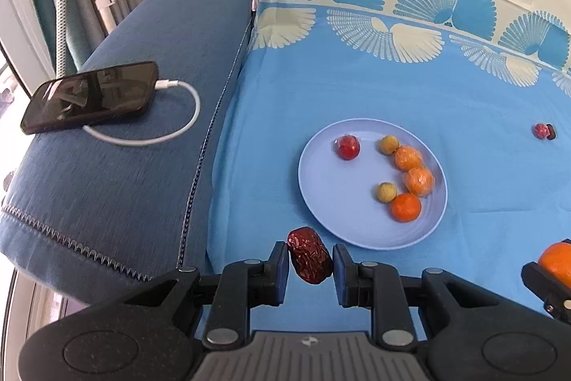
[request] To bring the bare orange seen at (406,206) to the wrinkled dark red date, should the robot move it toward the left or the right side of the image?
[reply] left
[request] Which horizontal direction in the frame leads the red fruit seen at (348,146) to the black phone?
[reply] left
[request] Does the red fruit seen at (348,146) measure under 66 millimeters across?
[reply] yes
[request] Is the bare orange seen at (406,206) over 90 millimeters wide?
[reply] no
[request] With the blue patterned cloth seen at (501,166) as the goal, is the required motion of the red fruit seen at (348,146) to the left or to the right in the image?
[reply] right
